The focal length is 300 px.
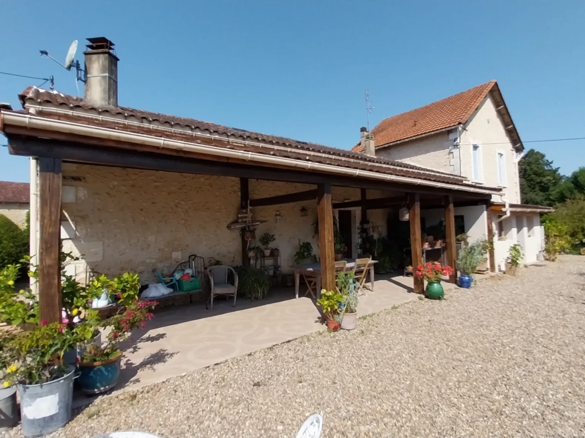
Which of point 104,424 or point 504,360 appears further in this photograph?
point 504,360

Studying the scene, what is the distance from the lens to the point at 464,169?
36.2 feet

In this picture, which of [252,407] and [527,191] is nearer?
[252,407]

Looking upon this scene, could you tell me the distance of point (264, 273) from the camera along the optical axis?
7.14m

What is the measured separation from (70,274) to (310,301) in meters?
4.56

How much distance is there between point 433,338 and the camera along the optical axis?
445 cm

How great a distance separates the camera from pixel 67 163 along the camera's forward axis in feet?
17.6

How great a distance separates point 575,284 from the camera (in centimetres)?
836

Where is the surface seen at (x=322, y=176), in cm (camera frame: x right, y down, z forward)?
(52, -74, 512)

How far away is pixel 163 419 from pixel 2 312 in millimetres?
1667

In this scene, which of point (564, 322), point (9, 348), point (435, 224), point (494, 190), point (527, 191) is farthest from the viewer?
point (527, 191)

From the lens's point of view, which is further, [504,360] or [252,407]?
[504,360]

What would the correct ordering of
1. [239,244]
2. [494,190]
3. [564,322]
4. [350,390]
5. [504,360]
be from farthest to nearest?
[494,190] → [239,244] → [564,322] → [504,360] → [350,390]

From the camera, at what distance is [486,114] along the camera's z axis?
12428 mm

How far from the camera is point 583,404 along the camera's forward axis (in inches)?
107

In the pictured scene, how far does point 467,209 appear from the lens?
33.7 feet

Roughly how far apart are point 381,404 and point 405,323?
262cm

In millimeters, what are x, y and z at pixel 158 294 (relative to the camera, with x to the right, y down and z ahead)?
(-2548, 1457, 5824)

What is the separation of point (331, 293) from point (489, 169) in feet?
37.1

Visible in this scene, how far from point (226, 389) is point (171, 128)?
10.8 feet

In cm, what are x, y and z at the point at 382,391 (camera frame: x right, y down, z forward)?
(93, 179, 305)

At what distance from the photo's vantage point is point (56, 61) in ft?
20.7

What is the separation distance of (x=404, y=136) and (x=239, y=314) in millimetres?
10875
